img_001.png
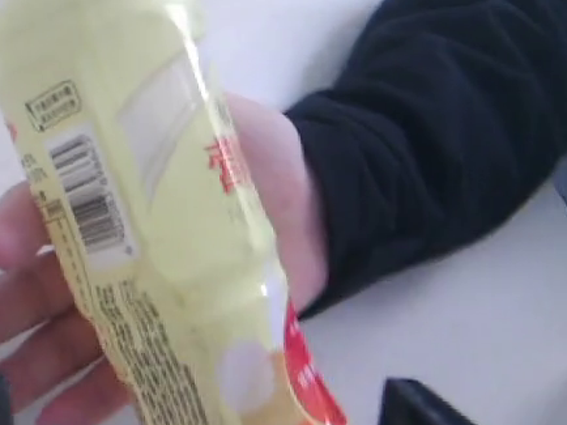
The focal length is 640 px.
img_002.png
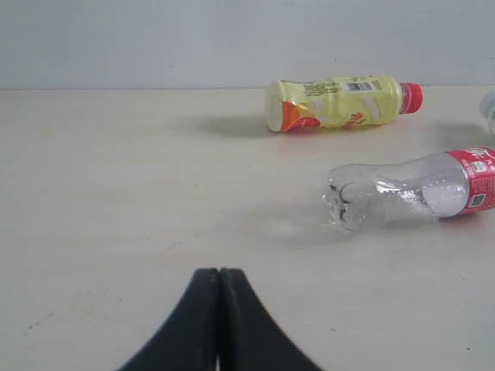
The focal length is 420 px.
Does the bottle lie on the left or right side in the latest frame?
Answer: right
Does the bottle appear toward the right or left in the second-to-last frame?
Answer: left
